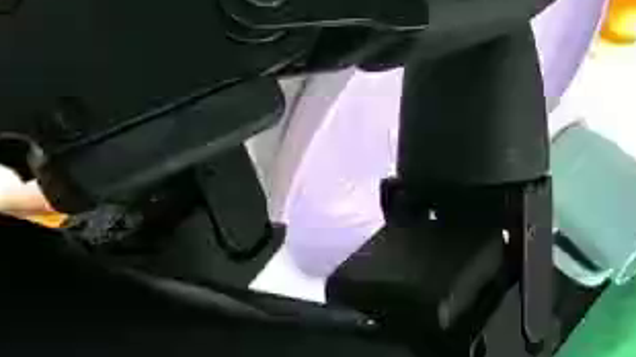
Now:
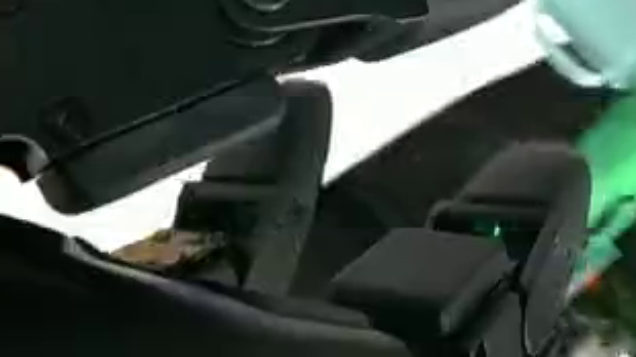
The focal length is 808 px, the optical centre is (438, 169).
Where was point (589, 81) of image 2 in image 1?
[593, 280]
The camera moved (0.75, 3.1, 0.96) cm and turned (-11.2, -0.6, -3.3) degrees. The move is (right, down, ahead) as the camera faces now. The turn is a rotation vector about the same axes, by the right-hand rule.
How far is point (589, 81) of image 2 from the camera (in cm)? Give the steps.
Same point in image 1: (593, 280)
Lens distortion: small
With the camera's turn undone = (593, 280) rotated by (11.2, 0.6, 3.3) degrees = (598, 130)
Parallax in y = 130 - 81 = 49 px
Pixels from centre = 130 - 169 = -39 px
Depth = (focal length * move down - pixels from centre * move ahead) / parallax = (808 * 3.1 - (-39) * 0.96) / 49 = (2504.8 - (-37.44)) / 49 = 2542.24 / 49 = 51.9 cm
